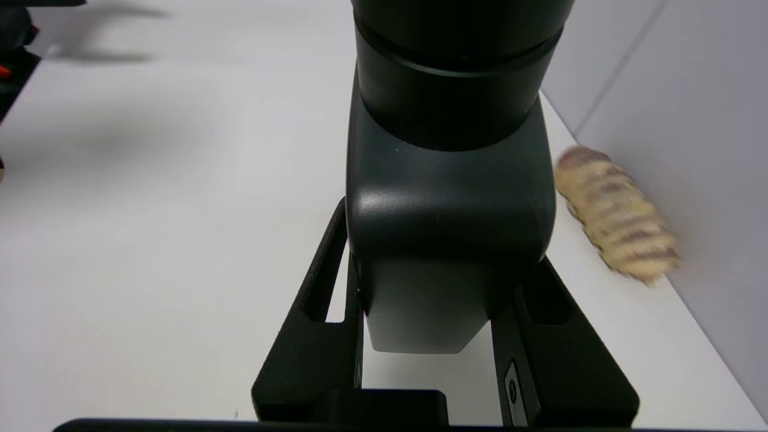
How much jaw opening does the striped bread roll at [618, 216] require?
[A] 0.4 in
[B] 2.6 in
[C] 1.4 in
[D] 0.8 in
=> [B] 2.6 in
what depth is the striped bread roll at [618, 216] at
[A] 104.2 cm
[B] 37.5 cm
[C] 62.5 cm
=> [B] 37.5 cm
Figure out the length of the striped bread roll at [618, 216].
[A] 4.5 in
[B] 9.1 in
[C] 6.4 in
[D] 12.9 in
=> [C] 6.4 in
